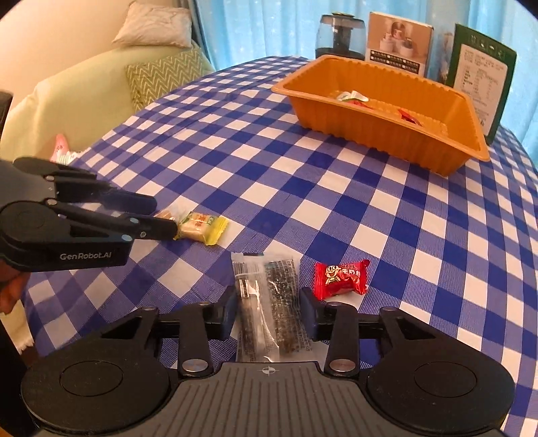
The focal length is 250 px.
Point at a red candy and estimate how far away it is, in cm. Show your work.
Position in the image: (341, 277)
Endpoints: (313, 282), (367, 278)
Apparent size = sqrt((367 - 313)^2 + (282 - 278)^2) = 54 px
Physical size: about 3.7 cm
Depth = focal length * physical size / apparent size = 250 * 3.7 / 54 = 17.1 cm
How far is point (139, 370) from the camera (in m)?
0.050
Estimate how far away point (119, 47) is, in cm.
87.3
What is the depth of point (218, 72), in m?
0.554
